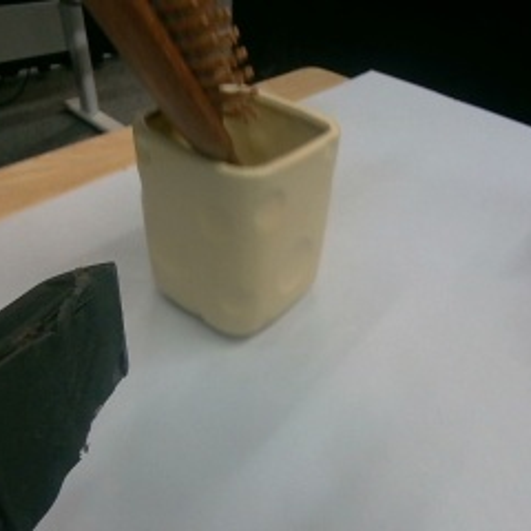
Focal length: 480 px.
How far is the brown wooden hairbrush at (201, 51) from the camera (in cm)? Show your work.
Physical size ≈ 3.9 cm
Endpoints: (148, 90), (232, 29)
Apparent size = √((232 - 148)² + (90 - 29)²) = 104 px
Depth = focal length × physical size / apparent size = 480 × 3.9 / 104 = 18.0 cm
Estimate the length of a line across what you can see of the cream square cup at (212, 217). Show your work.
Physical size ≈ 9.9 cm
Endpoints: (144, 226), (329, 204)
Apparent size = √((329 - 144)² + (226 - 204)²) = 186 px
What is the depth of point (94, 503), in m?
0.20
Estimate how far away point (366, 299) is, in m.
0.31
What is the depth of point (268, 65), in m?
1.52
